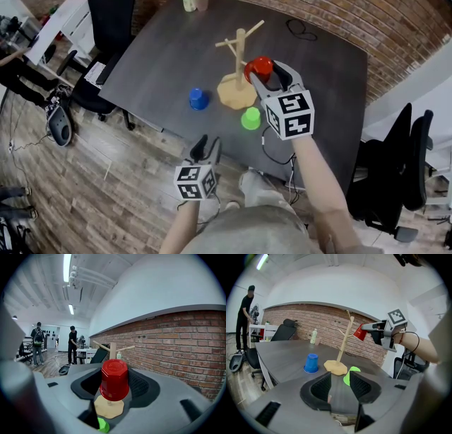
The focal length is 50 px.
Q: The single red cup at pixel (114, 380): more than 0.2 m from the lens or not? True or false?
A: False.
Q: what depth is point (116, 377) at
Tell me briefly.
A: It's roughly 0.077 m from the lens.
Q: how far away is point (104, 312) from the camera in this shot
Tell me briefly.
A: The camera is 1.556 m from point (104, 312).
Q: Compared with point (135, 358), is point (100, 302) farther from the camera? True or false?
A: True.
